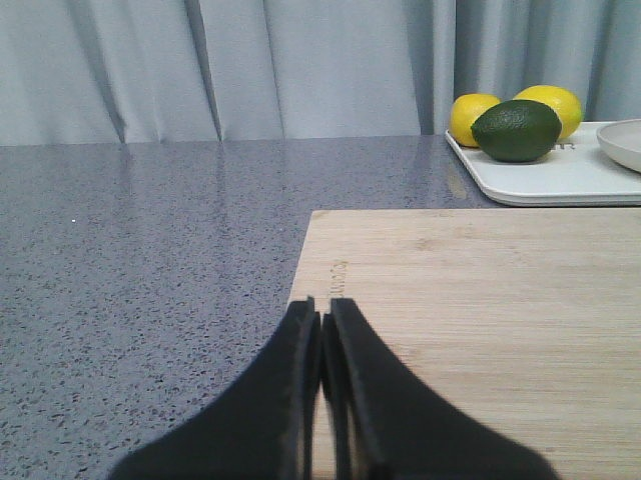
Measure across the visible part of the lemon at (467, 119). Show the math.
Real span ≈ 6.2 cm
Edges: (457, 141), (481, 93)
Apparent span = √((481 - 457)² + (141 - 93)²) = 54 px
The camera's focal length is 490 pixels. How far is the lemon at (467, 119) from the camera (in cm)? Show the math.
Distance from the camera = focal length · real span / apparent span = 490 · 6.2 / 54 = 56.3 cm
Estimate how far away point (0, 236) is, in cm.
40.8
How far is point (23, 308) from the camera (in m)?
0.302
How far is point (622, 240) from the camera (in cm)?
31.8
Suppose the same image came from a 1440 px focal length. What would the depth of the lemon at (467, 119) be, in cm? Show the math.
Distance from the camera = focal length · real span / apparent span = 1440 · 6.2 / 54 = 165.3 cm
